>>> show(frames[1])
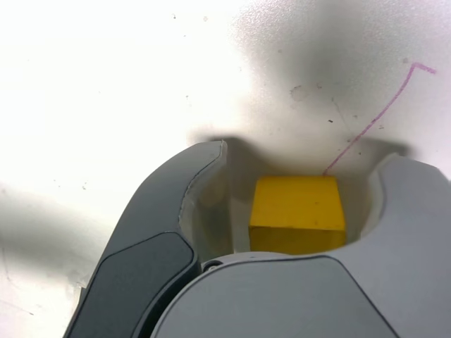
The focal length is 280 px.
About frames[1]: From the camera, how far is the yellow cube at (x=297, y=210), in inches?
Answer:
4.8 inches.
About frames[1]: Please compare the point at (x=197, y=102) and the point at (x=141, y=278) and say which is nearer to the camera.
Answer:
The point at (x=141, y=278).
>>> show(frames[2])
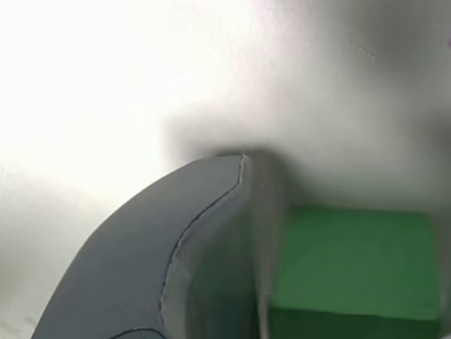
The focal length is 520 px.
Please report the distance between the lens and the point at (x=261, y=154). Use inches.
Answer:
5.7 inches.
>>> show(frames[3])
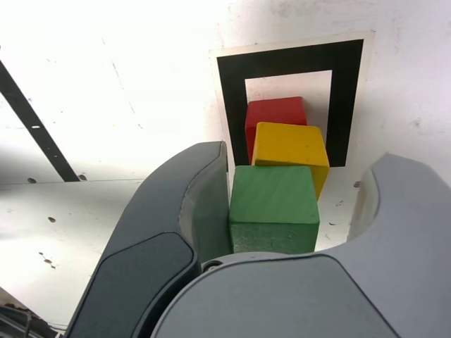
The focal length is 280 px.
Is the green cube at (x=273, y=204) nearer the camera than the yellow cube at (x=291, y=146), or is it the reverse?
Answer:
The green cube.
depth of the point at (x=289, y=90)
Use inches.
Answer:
8.0 inches.
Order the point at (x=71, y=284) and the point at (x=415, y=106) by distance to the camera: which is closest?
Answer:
The point at (x=415, y=106).
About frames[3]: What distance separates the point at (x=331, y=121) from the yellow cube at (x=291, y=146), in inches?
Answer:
3.0 inches.
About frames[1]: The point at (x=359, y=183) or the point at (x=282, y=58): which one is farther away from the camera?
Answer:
The point at (x=359, y=183).
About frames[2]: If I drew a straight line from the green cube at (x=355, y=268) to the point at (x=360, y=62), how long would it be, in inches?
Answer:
1.9 inches.
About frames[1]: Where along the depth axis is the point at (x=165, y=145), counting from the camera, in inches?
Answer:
6.1 inches.
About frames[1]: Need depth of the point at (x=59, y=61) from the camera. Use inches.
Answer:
5.5 inches.
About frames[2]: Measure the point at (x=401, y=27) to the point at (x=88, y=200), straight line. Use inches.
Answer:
4.1 inches.
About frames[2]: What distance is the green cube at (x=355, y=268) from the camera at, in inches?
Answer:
4.9 inches.
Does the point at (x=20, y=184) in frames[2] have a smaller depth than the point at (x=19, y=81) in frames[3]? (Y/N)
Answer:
Y.
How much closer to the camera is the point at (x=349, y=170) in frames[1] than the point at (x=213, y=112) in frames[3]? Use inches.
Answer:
3.3 inches.
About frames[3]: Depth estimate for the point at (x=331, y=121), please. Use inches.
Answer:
8.4 inches.
